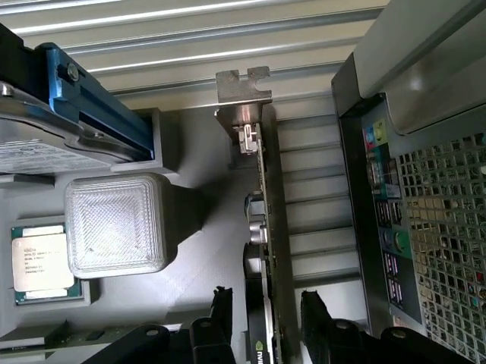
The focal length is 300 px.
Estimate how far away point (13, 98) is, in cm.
8.6
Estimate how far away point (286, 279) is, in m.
0.222
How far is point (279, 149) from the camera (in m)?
0.228
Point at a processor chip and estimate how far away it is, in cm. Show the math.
Location: (39, 257)
Endpoints: (40, 235), (44, 290)
Size in the image = √((44 − 40)² + (290 − 235)²) = 55 px
True size ≈ 3.8 cm
Depth = focal length × true size / size in the image = 300 × 3.8 / 55 = 20.7 cm
